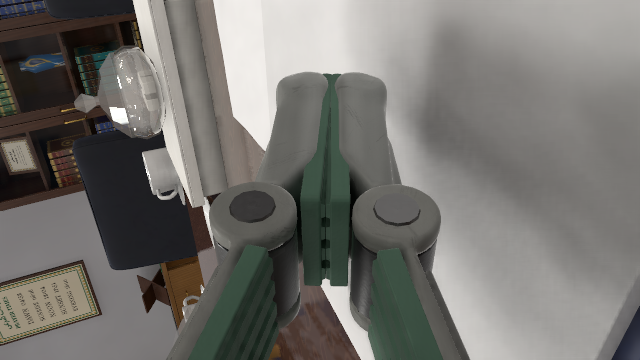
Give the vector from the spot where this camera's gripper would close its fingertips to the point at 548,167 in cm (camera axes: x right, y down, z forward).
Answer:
(3.8, 0.5, -3.0)

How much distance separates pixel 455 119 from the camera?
13.1 cm

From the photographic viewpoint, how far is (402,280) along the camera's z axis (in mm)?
91

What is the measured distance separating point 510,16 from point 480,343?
0.080 m

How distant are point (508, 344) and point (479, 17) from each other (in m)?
0.071

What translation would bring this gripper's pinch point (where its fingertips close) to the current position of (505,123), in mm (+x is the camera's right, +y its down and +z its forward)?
(33, -4, -21)

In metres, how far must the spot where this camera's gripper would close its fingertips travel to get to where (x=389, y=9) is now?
0.039

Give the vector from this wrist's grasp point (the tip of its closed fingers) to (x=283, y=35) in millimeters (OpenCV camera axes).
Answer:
(-16, -48, 95)

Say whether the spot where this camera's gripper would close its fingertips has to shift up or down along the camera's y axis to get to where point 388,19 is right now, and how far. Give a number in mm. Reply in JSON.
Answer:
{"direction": "up", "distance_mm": 33}

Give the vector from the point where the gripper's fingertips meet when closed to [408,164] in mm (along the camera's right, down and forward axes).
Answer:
(21, 3, 22)

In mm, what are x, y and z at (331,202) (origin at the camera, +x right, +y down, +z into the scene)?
(2, 4, 106)

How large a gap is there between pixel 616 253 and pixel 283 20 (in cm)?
16.0

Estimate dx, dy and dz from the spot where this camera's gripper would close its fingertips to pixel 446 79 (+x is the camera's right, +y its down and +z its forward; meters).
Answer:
(0.025, -0.015, -0.006)

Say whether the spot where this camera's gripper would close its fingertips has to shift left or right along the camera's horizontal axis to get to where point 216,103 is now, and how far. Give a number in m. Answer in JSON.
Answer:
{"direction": "left", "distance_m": 0.102}

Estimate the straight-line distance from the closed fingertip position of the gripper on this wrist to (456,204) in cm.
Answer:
3.2

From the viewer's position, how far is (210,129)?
1.994 feet

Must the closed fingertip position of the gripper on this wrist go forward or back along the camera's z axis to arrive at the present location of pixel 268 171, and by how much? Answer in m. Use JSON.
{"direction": "back", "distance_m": 0.024}

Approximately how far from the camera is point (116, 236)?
6.400ft

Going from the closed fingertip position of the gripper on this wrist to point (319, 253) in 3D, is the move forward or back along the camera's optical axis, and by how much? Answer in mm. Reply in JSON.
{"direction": "back", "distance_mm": 22}

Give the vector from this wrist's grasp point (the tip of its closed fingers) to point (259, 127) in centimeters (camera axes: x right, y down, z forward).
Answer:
(-4.5, -3.1, 29.3)
